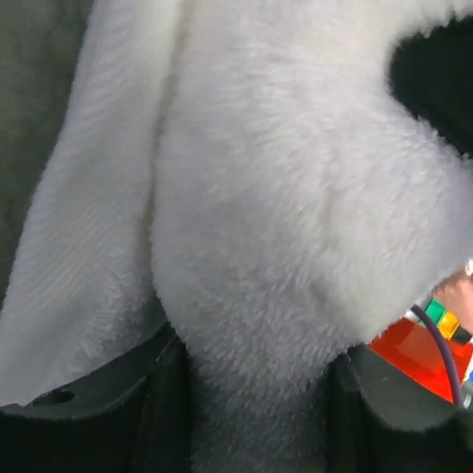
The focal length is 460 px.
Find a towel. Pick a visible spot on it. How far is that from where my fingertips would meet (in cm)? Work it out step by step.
Where the fingertips would meet: at (264, 314), depth ≈ 14.9 cm
Towel: at (241, 176), depth ≈ 9.5 cm
Forward = object depth - fingertip depth = 9.5 - 14.9 = -5.4 cm
Right of the fingertips ≈ -0.3 cm
Down from the fingertips ≈ -3.5 cm
Straight-line distance = sqrt(forward^2 + right^2 + down^2) = sqrt((-5.4)^2 + (-0.3)^2 + (-3.5)^2) = 6.4 cm
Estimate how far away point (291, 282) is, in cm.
10.1
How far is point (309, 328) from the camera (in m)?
0.105
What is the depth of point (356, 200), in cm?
9.8
